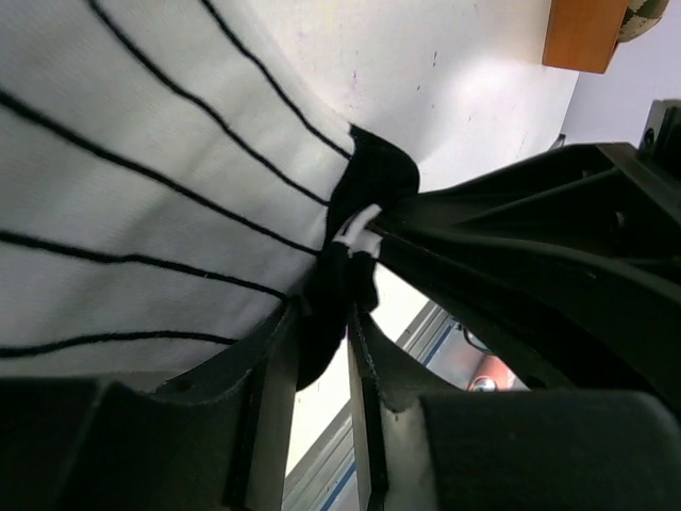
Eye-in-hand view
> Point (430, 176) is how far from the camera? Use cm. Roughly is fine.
23
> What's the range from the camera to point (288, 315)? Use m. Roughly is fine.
0.13
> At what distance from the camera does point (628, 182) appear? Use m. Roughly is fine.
0.11
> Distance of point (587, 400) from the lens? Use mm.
33
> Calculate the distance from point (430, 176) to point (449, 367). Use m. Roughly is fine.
0.33
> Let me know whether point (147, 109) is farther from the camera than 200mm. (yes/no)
No
